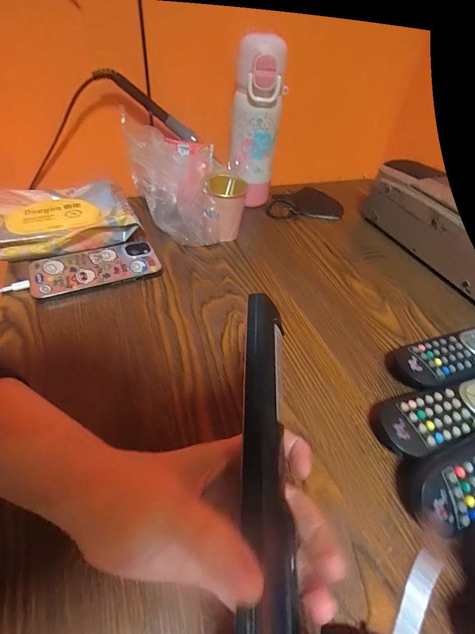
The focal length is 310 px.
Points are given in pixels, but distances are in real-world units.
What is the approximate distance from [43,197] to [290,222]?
1.237 feet

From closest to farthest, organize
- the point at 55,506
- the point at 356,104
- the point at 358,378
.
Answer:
the point at 55,506
the point at 358,378
the point at 356,104

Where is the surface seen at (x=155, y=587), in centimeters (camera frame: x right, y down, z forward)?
(-5.0, 16.5, 18.8)

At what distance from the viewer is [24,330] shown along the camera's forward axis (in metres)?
0.322

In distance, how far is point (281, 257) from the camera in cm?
43.9

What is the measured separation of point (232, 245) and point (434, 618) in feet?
1.385

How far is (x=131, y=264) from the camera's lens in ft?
1.287

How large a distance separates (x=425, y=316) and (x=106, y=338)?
0.372 m

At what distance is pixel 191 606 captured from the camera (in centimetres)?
18.4

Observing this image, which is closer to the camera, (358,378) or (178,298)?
(358,378)

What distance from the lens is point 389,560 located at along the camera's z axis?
0.206 metres

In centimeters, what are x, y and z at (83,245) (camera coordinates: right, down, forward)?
(-20.5, -9.5, 40.9)

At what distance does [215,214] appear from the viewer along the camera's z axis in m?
0.424

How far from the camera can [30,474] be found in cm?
16.6

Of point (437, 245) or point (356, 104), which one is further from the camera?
point (356, 104)

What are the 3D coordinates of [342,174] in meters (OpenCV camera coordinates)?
(0.244, -0.333, 0.719)

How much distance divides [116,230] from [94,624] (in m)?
0.392

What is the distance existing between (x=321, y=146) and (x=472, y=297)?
434 millimetres

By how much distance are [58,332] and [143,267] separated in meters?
0.126

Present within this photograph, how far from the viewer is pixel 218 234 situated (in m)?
0.448

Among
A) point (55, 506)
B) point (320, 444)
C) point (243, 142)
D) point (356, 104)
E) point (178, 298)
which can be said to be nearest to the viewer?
point (55, 506)

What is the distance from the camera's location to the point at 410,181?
44.5cm

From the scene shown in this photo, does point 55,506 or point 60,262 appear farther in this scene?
point 60,262
